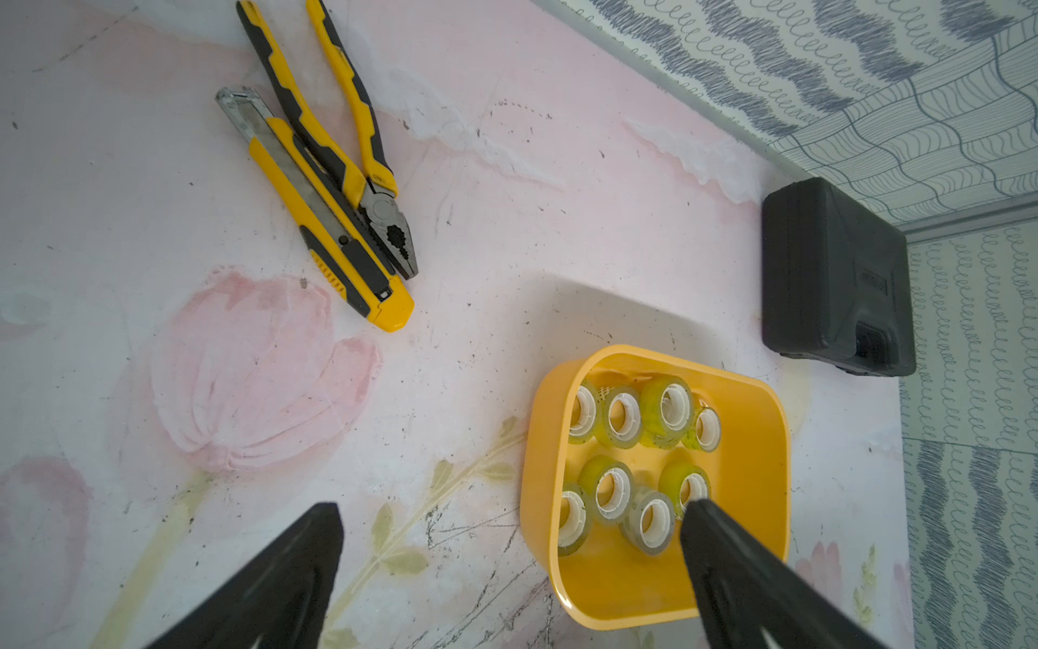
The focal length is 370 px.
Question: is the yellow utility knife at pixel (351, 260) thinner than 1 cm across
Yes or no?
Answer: no

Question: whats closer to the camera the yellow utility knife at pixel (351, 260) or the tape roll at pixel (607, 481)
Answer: the yellow utility knife

